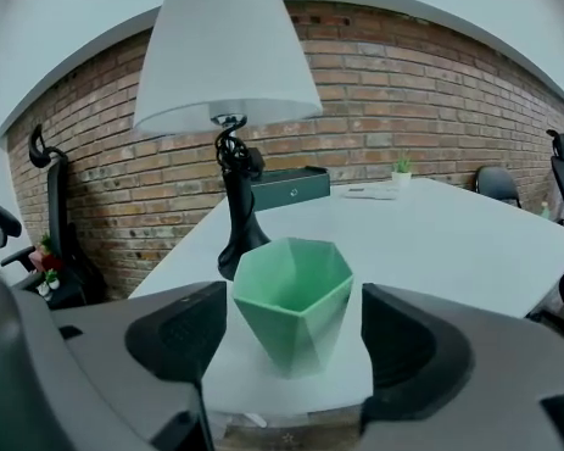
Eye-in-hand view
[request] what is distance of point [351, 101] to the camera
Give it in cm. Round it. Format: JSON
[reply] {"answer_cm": 54}
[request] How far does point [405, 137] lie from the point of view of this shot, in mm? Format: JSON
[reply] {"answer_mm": 578}
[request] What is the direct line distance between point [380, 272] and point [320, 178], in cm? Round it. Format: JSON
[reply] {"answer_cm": 35}
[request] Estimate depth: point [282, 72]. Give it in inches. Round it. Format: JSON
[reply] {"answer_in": 4}
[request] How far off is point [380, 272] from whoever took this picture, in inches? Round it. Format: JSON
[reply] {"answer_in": 9}
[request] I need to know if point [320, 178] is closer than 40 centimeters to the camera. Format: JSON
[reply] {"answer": false}
